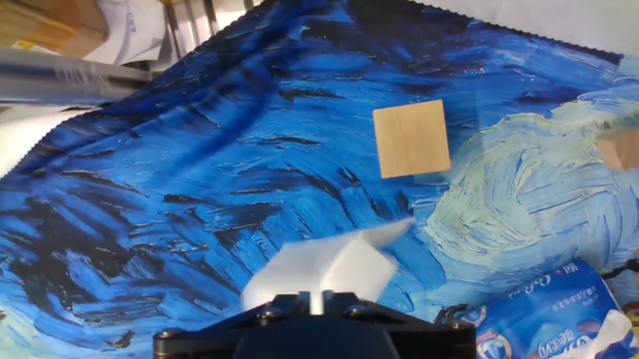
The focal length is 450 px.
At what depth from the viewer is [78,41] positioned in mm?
412

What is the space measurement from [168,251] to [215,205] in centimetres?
7.2

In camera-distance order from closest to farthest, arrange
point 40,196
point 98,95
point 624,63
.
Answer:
point 98,95
point 624,63
point 40,196

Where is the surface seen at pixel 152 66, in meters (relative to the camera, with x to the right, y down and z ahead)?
(-0.164, -0.105, 0.436)

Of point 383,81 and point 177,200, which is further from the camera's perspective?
point 177,200

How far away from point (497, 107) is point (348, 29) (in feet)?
0.518

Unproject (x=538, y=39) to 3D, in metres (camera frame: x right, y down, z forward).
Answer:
(0.197, -0.124, 0.415)

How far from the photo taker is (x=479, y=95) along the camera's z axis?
16.69 inches

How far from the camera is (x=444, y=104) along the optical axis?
1.406 feet

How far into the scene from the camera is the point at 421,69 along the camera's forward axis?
0.427m

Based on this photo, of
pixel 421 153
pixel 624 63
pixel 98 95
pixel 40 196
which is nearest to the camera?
pixel 98 95

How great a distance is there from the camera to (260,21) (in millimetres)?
394

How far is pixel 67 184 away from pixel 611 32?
551 millimetres

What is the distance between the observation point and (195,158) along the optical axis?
1.503ft

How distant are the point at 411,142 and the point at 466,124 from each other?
0.079 metres

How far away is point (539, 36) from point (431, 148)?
15.2 centimetres

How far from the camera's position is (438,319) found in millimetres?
455

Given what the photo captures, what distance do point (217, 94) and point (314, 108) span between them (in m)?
0.098

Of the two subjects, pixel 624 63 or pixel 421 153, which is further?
pixel 624 63

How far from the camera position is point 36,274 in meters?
0.495

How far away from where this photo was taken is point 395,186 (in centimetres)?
44.2

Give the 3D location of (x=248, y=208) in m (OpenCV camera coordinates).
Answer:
(-0.076, 0.034, 0.460)

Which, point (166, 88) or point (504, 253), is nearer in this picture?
point (166, 88)
